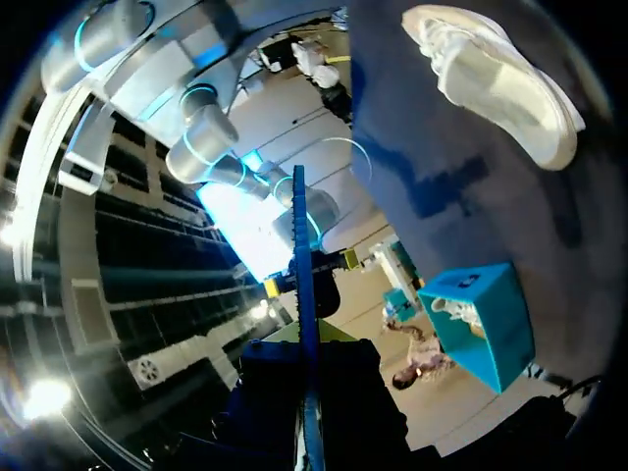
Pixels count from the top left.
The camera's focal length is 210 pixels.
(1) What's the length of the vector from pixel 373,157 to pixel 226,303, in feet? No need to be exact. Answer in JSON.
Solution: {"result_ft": 19}
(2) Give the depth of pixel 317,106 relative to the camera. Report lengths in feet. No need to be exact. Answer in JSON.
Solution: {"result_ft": 7}
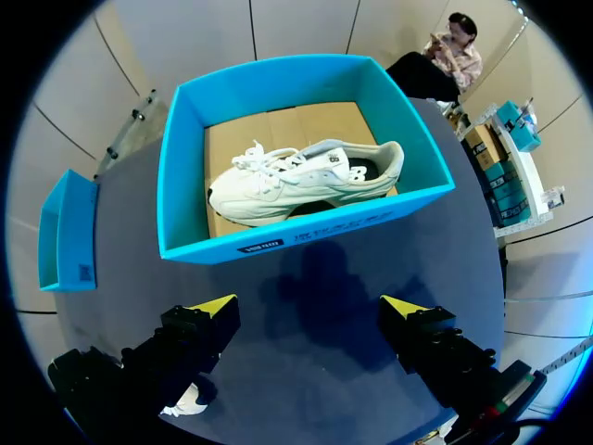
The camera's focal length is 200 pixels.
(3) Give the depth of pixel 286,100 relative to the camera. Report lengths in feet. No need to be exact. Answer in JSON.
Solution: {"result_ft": 1}
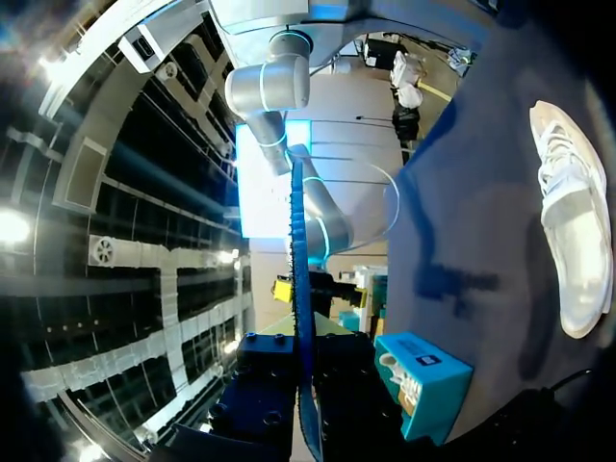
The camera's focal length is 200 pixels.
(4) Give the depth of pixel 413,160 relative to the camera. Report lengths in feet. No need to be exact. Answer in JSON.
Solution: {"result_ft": 2}
